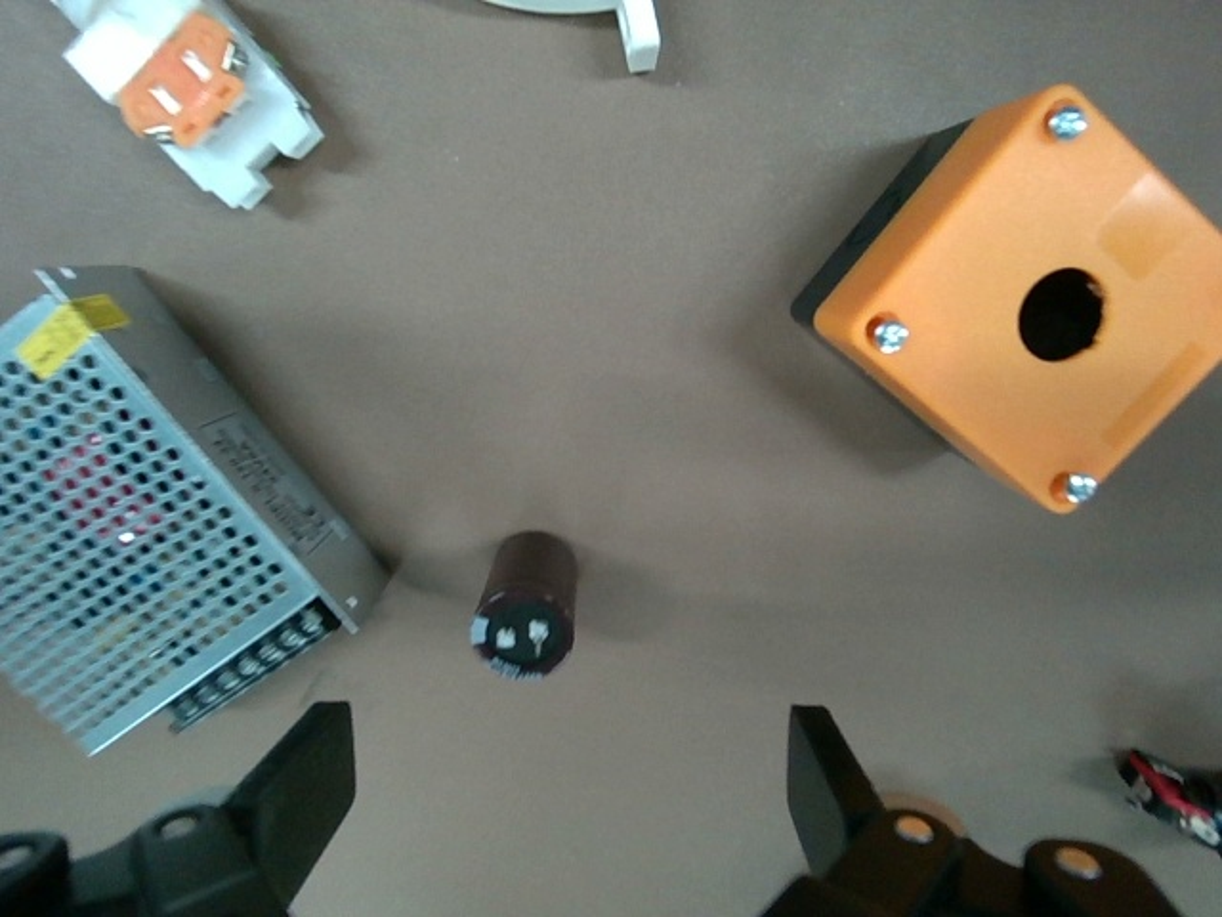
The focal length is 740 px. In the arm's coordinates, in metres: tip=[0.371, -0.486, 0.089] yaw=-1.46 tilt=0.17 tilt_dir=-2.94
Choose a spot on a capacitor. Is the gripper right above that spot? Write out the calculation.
Capacitor: at (526, 602)
Where the gripper would land: (578, 636)
Gap right in the picture ~ -0.014 m
Gap up in the picture ~ 0.012 m
Picture right, in the arm's axes = (cos(yaw), sin(yaw)) = (cos(-1.46), sin(-1.46)) = (0.111, -0.994)
Picture up, in the arm's axes = (-sin(yaw), cos(yaw)) = (0.994, 0.111)
Move = gap right * picture right + gap up * picture up = -0.014 * (0.111, -0.994) + 0.012 * (0.994, 0.111) = (0.010, 0.015) m
New position = tip + move = (0.371, -0.486) + (0.010, 0.015) = (0.381, -0.471) m
Distance to move = sqrt(0.010**2 + 0.015**2) = 0.018 m
Lined up (within 0.02 m)? 0.018 < 0.02, so yes
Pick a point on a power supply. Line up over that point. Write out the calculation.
Power supply: at (144, 495)
Where the gripper would land: (578, 636)
Gap right in the picture ~ -0.122 m
Gap up in the picture ~ 0.044 m
Picture right, in the arm's axes = (cos(yaw), sin(yaw)) = (cos(-1.46), sin(-1.46)) = (0.111, -0.994)
Picture up, in the arm's axes = (-sin(yaw), cos(yaw)) = (0.994, 0.111)
Move = gap right * picture right + gap up * picture up = -0.122 * (0.111, -0.994) + 0.044 * (0.994, 0.111) = (0.030, 0.126) m
New position = tip + move = (0.371, -0.486) + (0.030, 0.126) = (0.401, -0.360) m
Distance to move = sqrt(0.030**2 + 0.126**2) = 0.130 m
Lined up already (within 0.02 m)? 0.130 >= 0.02, so no
